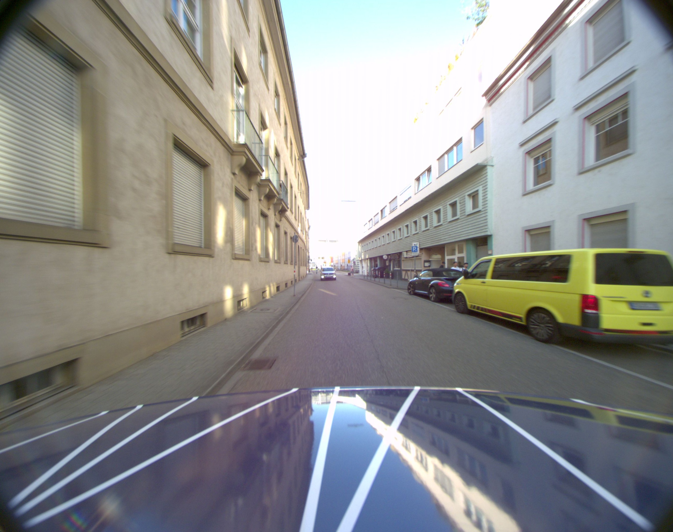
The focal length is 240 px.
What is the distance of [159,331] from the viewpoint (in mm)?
4095

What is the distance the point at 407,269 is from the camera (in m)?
22.7

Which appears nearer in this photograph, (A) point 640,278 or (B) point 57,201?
(B) point 57,201

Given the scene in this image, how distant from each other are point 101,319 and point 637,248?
1107 cm

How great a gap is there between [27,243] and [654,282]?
331 inches

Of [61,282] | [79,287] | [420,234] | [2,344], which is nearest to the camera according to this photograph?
[2,344]

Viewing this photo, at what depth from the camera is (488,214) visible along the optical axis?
11.3 meters

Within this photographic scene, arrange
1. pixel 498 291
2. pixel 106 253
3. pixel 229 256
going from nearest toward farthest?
pixel 106 253 → pixel 498 291 → pixel 229 256

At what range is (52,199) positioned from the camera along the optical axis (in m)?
2.73

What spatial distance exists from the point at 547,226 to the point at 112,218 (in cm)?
1183

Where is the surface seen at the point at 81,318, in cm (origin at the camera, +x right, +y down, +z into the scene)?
(-309, 60, 285)

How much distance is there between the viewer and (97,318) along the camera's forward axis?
3.05 m

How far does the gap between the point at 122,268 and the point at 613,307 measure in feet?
25.2

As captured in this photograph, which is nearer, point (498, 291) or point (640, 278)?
point (640, 278)

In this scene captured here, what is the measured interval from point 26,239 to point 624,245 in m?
11.7

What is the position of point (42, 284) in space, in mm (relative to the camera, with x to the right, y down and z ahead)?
(-3080, 163, 2466)

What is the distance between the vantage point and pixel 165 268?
4.27 m

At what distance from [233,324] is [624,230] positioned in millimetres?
11009

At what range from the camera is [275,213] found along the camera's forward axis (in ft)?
40.9

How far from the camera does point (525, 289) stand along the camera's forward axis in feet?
17.0

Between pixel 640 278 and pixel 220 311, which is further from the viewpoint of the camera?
pixel 220 311

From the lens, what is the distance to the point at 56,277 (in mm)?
2601

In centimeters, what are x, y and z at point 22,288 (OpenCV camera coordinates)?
(-308, 20, 231)
